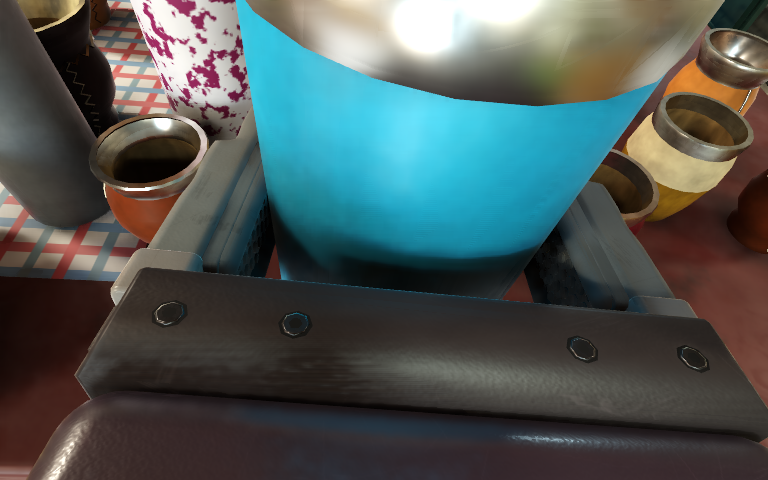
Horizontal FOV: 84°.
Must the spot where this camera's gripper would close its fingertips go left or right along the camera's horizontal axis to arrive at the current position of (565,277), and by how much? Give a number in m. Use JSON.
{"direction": "right", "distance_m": 0.039}

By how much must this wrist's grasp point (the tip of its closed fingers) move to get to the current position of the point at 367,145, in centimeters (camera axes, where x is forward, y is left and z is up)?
(-8.6, 1.0, -1.7)

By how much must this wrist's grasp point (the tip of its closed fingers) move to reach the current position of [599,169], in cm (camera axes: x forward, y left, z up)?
(27.4, -20.5, 3.9)

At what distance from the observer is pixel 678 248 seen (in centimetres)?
48.5

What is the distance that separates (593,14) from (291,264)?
0.088 m

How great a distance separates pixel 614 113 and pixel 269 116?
56 millimetres

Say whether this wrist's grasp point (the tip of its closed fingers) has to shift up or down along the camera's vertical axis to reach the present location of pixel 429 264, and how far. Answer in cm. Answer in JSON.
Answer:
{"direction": "down", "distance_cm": 3.6}

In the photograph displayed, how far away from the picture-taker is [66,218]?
418mm

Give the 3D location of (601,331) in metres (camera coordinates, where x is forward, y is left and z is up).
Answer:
(0.068, -0.035, -0.015)

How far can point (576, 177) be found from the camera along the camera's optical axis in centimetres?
7.6

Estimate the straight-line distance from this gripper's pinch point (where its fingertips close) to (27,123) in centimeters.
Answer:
35.1

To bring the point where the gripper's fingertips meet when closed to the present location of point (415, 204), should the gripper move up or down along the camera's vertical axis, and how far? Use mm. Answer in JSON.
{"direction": "down", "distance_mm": 25}

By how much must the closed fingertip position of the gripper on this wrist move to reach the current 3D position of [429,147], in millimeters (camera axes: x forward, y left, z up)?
(-89, 1, -18)

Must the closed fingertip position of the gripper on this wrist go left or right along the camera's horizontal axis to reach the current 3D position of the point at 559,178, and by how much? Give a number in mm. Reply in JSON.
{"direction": "right", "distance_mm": 22}

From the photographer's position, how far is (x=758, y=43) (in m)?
0.503

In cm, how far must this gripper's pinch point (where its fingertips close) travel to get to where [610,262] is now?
7.8

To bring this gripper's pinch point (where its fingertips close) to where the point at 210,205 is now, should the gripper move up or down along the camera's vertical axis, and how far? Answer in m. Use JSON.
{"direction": "down", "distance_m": 0.023}

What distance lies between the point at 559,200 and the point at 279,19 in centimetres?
5.7

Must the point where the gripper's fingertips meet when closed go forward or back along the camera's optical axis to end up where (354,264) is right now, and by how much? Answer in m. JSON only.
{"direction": "back", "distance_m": 0.059}

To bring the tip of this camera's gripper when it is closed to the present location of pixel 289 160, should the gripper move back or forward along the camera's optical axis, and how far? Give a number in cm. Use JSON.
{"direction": "back", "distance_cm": 7.1}
